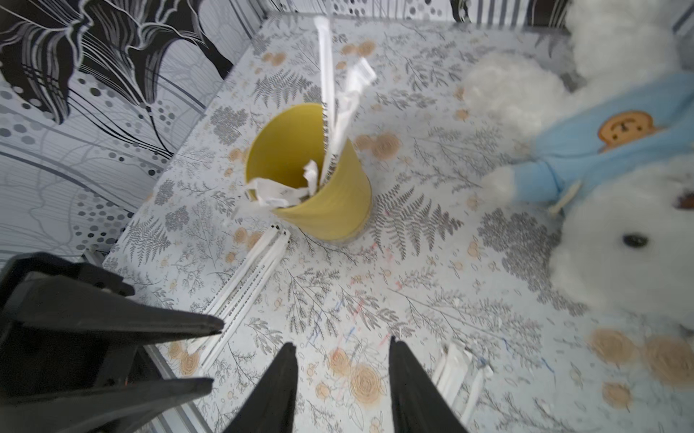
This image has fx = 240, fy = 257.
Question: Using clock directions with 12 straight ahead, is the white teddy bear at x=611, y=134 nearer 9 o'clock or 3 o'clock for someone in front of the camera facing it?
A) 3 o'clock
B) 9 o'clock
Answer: B

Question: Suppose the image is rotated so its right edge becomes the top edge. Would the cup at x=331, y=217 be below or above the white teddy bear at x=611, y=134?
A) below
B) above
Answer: A

